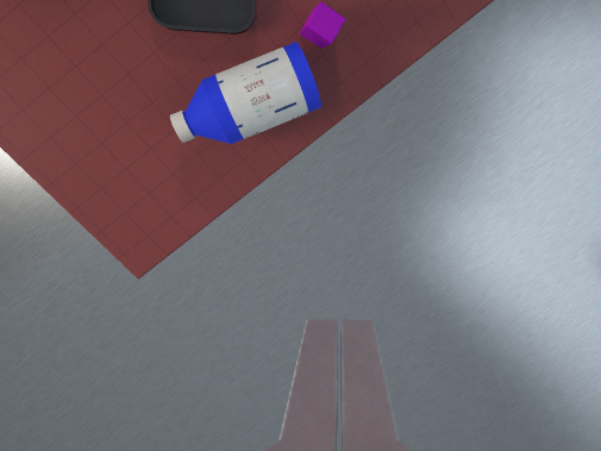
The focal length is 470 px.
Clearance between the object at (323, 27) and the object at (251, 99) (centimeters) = 1.3
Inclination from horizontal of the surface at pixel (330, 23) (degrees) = 0
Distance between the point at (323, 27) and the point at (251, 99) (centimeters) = 9.4
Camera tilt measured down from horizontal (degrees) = 72
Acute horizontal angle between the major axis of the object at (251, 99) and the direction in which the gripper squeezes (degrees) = 21
